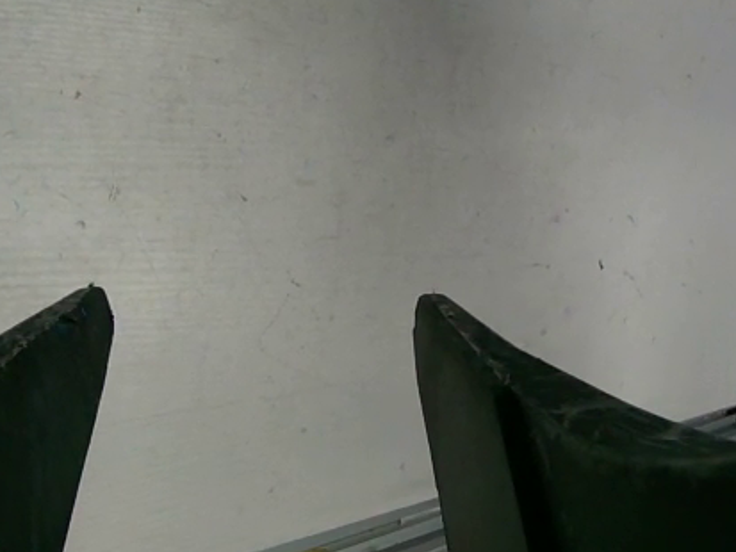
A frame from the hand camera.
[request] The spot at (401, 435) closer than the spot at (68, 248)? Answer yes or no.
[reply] No.
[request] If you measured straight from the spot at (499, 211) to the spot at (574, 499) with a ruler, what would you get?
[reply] A string stretched from the spot at (499, 211) to the spot at (574, 499) would measure 400 mm.
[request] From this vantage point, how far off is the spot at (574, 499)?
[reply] In this image, the depth of the spot at (574, 499) is roughly 71 mm.
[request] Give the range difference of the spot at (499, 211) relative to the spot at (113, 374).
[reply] Subtracting the depth of the spot at (113, 374) from that of the spot at (499, 211) gives 142 mm.
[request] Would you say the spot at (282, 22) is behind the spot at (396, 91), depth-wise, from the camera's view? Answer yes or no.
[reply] No.
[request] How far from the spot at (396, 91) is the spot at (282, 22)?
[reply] The estimated distance from the spot at (396, 91) to the spot at (282, 22) is 81 mm.
